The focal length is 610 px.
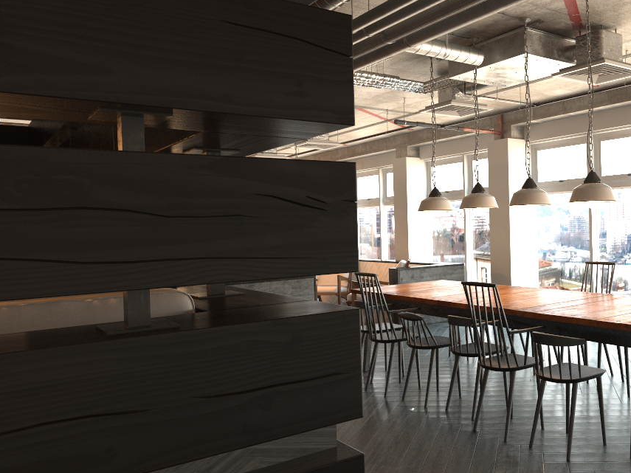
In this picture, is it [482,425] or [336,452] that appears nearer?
[336,452]

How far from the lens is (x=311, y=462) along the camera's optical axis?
5.43 ft

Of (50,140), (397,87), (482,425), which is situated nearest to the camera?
(482,425)

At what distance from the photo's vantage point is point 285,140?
6.43 ft

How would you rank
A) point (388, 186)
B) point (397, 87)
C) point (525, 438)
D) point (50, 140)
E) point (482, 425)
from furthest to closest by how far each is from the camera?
1. point (388, 186)
2. point (397, 87)
3. point (50, 140)
4. point (482, 425)
5. point (525, 438)

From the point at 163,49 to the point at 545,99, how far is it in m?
7.38

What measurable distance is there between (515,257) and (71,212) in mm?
8022

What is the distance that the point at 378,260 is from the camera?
35.4ft

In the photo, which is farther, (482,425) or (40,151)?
(482,425)

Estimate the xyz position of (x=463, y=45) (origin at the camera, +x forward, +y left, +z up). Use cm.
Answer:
(519, -124, 166)

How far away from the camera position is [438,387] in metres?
5.17

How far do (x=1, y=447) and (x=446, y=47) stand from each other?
14.8 ft

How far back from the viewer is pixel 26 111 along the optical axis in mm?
1547

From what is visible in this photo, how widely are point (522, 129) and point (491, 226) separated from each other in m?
1.53

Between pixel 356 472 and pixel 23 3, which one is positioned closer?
pixel 23 3

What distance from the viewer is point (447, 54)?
5093mm

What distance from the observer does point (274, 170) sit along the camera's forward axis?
1566mm

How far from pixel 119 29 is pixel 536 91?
6.89m

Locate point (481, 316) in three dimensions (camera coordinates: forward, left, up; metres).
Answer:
(4.59, -1.25, -0.62)

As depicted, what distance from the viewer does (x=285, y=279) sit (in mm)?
7868

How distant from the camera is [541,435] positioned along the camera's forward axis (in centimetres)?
382

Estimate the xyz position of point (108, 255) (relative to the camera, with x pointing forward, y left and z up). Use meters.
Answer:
(1.42, 0.40, -0.04)

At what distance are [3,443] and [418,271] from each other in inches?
298
